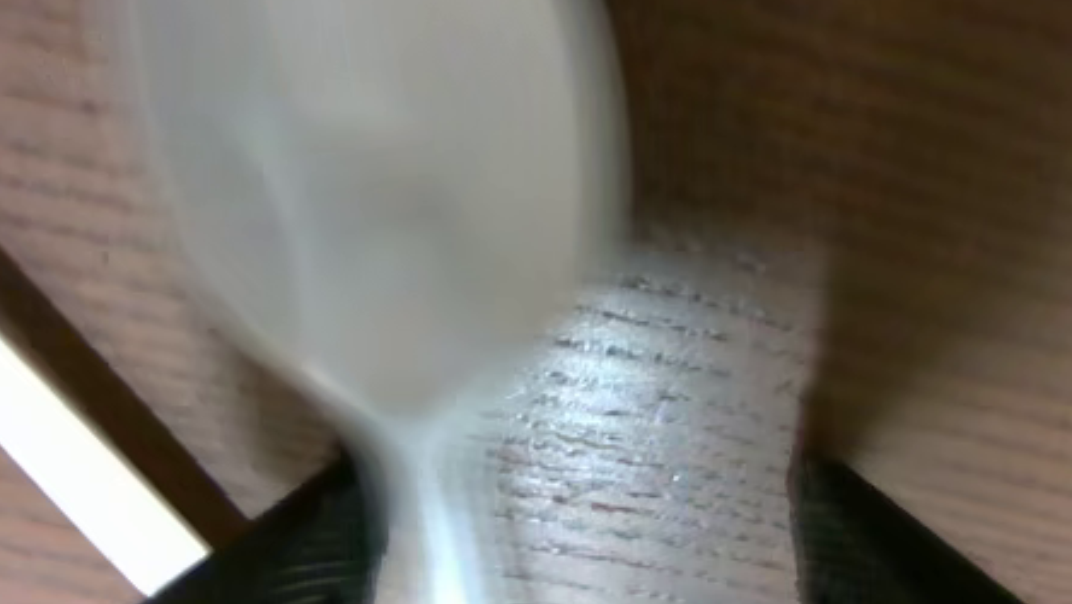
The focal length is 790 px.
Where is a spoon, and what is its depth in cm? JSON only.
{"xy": [348, 25], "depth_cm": 6.9}
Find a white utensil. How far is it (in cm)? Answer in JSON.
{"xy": [66, 455], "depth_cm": 8.9}
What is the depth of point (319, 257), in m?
0.080
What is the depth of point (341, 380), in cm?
8.7
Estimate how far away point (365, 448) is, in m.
0.092
